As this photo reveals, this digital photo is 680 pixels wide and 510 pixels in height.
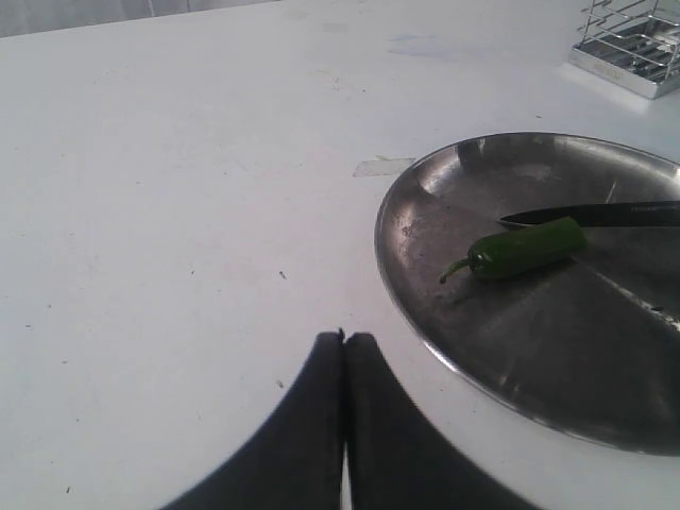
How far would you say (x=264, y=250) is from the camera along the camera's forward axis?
322 mm

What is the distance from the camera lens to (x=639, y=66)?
1.695 ft

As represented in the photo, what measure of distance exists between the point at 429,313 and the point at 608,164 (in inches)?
8.10

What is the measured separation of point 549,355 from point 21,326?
10.70 inches

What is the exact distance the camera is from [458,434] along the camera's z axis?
232mm

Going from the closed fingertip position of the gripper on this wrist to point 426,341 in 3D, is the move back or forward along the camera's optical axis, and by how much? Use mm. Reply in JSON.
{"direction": "forward", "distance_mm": 145}

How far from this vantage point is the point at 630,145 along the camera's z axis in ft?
1.367

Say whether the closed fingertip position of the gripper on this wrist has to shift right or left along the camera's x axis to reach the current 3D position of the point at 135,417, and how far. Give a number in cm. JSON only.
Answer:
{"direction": "left", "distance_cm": 9.3}

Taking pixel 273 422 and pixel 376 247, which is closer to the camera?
pixel 273 422

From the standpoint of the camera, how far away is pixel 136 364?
0.848 feet

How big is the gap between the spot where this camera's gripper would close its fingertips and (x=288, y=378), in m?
0.141

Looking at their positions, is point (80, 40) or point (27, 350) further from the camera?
point (80, 40)

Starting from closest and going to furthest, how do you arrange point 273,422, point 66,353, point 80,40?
1. point 273,422
2. point 66,353
3. point 80,40

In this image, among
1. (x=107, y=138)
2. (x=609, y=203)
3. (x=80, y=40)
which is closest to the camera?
(x=609, y=203)

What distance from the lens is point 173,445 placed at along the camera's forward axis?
0.227 m

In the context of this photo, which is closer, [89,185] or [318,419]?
[318,419]

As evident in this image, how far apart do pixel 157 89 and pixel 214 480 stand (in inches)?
19.04

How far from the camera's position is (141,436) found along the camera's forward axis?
0.230m

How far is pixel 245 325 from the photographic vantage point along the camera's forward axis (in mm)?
276

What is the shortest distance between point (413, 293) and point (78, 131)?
1.031 ft

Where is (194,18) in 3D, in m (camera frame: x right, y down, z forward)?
(-0.175, -0.260, 0.644)

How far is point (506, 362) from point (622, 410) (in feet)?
0.173

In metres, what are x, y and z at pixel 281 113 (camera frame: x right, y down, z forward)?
(-0.050, -0.103, 0.458)

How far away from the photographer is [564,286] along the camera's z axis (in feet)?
0.982

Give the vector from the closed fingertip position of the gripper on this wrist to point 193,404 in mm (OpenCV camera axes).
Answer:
(-68, 48, 122)

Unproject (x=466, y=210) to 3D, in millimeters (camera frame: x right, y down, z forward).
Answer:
(86, -14, 348)

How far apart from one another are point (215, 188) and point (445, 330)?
0.192 metres
